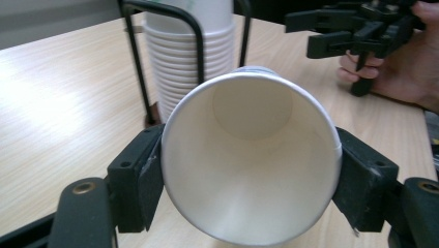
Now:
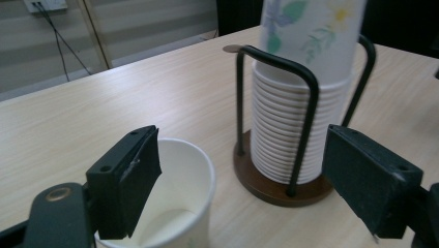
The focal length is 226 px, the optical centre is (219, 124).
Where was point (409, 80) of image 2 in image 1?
[291, 47]
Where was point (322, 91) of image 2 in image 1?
[207, 37]
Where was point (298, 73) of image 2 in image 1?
[181, 17]
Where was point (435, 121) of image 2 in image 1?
[310, 75]
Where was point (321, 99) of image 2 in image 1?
[208, 46]
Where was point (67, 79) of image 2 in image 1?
out of view
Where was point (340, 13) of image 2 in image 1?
out of view
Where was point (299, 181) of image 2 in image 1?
hidden
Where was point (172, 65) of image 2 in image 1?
[64, 49]
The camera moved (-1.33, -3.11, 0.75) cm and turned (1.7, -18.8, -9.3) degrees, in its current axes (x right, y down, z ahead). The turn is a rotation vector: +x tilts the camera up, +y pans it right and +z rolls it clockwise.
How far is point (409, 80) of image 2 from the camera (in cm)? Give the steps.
Match in image 1: (291, 47)
Lens distortion: small
Corrected for the turn = (291, 47) rotated by (-1.7, 18.8, 9.3) degrees = (399, 62)
Disparity in y = 62 - 80 = -18 px
Pixels from centre = 62 - 124 = -62 px
Depth = (focal length * move down - pixels from centre * move ahead) / disparity = (226 * (-3.11) - (-62) * 0.75) / (-18) = (-702.86 - (-46.5)) / (-18) = -656.36 / (-18) = 36.5 cm
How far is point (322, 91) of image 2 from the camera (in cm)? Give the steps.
Match in image 1: (207, 37)
Lens distortion: small
Corrected for the turn = (207, 37) rotated by (-1.7, 18.8, 9.3) degrees = (297, 46)
Disparity in y = 46 - 91 = -45 px
Pixels from centre = 46 - 124 = -78 px
Depth = (focal length * move down - pixels from centre * move ahead) / disparity = (226 * (-3.11) - (-78) * 0.75) / (-45) = (-702.86 - (-58.5)) / (-45) = -644.36 / (-45) = 14.3 cm
